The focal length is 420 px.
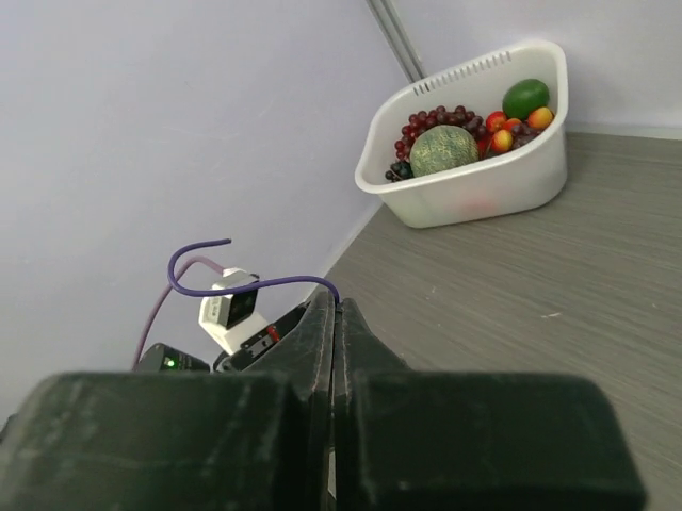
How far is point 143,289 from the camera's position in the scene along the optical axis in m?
0.729

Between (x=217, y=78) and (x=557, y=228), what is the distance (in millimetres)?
593

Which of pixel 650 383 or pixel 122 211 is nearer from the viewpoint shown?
pixel 650 383

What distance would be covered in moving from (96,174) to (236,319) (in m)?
0.421

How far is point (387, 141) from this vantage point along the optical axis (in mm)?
821

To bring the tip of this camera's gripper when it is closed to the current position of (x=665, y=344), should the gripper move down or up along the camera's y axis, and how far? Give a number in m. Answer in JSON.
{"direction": "down", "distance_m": 0.082}

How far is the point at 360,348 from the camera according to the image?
9.4 cm

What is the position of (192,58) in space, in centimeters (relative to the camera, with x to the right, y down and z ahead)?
(-24.0, -31.5, 66.2)

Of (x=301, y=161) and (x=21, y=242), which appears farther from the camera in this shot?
(x=301, y=161)

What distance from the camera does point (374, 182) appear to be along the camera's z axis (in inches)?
29.93

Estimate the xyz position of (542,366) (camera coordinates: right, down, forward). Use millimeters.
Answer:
(250, 140, 517)

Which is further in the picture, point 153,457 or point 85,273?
point 85,273

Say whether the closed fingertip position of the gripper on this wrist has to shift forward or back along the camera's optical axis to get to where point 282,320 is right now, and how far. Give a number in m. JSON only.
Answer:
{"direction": "forward", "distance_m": 0.255}

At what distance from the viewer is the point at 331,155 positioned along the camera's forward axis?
866 millimetres

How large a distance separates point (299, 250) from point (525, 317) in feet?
1.574

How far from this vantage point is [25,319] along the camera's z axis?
2.105 feet

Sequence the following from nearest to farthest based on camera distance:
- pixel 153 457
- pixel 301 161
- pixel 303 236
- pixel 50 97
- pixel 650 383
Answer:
pixel 153 457 < pixel 650 383 < pixel 50 97 < pixel 301 161 < pixel 303 236

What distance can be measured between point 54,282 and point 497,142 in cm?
75.1

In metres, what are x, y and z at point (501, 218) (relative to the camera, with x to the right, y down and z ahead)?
(0.263, -0.060, 0.689)

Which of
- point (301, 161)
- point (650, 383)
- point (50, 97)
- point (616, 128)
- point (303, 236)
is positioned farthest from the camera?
point (303, 236)

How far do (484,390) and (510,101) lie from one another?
2.575 ft

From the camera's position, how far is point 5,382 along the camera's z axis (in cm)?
65.5

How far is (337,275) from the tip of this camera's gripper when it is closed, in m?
0.687

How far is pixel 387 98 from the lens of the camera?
90.0 cm

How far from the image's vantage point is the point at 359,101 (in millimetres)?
863

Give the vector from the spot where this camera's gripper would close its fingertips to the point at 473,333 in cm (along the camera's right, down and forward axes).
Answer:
(19.1, 9.5, 44.8)

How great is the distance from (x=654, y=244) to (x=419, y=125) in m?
0.436
